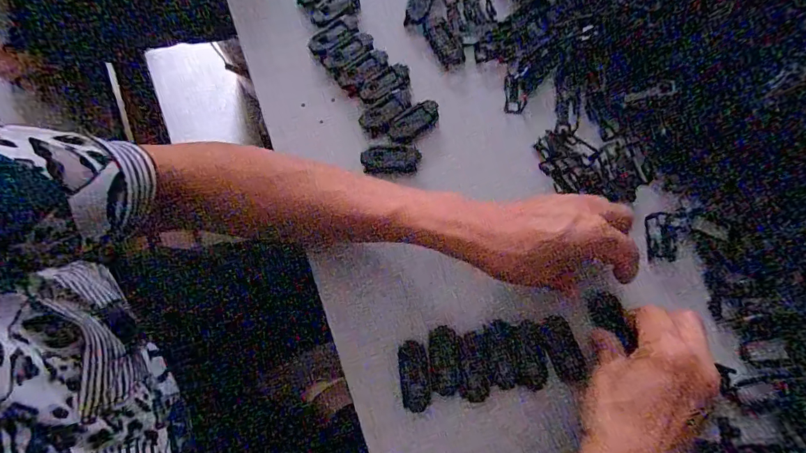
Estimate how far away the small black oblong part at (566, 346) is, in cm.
31.3
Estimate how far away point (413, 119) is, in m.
0.363
